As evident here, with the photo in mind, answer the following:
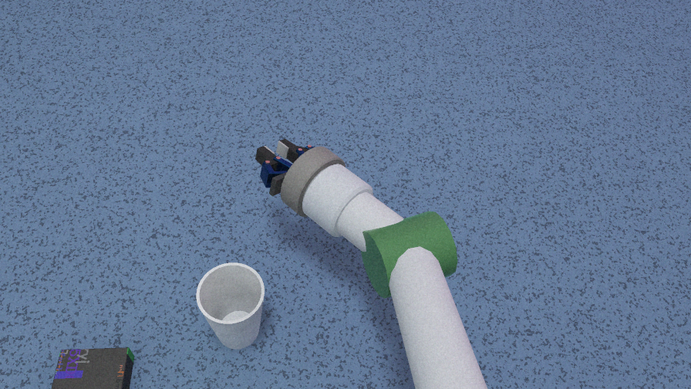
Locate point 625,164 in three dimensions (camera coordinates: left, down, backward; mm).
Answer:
(-412, -44, -824)

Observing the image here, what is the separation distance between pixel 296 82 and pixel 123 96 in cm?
25.9

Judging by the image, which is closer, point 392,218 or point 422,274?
point 422,274

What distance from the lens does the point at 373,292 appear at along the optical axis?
2.205 ft

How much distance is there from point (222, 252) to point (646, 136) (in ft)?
2.163

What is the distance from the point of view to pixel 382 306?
661 mm

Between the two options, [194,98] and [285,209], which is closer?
[285,209]

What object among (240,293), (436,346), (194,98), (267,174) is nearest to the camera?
(436,346)

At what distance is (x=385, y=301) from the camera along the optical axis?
2.185 feet

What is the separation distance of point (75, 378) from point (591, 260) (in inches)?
24.32

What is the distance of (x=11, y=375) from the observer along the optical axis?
23.03 inches

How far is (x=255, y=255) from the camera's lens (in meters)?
0.689

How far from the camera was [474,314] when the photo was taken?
664mm

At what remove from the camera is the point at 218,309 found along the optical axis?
2.020 feet

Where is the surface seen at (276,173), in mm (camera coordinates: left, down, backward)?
(71, -22, -571)

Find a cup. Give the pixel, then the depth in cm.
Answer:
[232,302], 62.6 cm

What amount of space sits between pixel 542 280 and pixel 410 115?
0.312 metres

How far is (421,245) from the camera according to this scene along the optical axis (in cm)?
50.8
